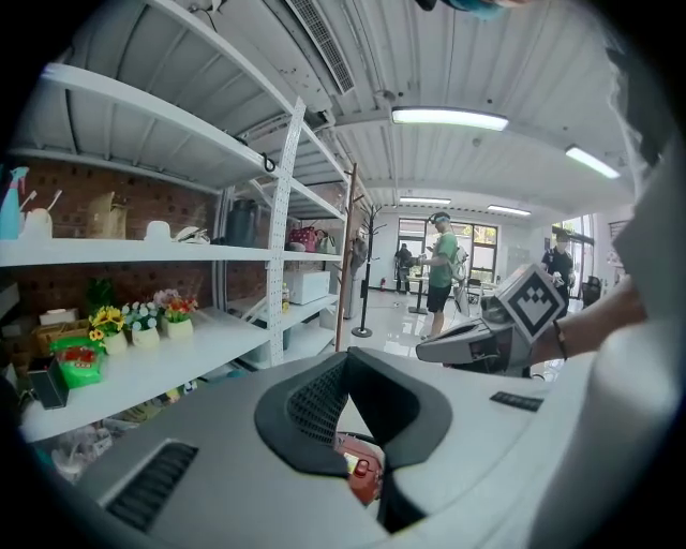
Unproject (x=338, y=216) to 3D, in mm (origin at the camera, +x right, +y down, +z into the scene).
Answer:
(-76, -545, 1461)

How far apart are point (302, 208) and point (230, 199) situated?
61.6 cm

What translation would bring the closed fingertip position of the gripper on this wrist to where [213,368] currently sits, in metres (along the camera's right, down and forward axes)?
(-0.532, 0.320, 0.368)

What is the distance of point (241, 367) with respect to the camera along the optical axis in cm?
102.4

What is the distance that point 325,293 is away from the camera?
5.205 feet

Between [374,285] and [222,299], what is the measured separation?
4.442 meters

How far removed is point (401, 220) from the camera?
4.711 metres

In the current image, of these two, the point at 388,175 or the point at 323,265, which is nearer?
the point at 323,265

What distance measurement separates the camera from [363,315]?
215.6 cm

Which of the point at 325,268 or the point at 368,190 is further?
the point at 368,190

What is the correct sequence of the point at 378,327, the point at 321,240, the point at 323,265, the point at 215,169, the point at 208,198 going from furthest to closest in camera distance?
the point at 323,265 → the point at 378,327 → the point at 321,240 → the point at 208,198 → the point at 215,169

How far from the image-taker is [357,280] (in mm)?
2638

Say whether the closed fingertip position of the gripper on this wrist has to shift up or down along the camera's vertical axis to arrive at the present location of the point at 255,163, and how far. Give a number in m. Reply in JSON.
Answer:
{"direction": "up", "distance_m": 0.531}

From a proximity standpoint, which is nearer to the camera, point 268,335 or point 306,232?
point 268,335

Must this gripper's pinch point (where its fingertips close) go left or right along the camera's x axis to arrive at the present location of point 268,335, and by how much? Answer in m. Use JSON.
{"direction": "left", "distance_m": 0.421}

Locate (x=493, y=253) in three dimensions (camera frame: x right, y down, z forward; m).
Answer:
(4.919, -0.685, 4.270)

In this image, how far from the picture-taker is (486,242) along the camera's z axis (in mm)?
4322

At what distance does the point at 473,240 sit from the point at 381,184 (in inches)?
146.13

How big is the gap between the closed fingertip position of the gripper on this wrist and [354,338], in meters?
2.069

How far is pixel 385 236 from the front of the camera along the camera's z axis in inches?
190.95

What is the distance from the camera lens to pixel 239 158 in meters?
0.511

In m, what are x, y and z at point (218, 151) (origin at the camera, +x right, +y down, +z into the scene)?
(-0.505, -0.483, 0.443)

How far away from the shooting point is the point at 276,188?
722 millimetres

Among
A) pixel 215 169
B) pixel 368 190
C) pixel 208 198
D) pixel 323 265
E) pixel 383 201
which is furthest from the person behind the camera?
pixel 383 201

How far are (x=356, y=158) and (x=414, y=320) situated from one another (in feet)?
10.395

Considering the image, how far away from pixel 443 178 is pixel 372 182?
1.561 m

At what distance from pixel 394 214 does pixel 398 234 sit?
62.3cm
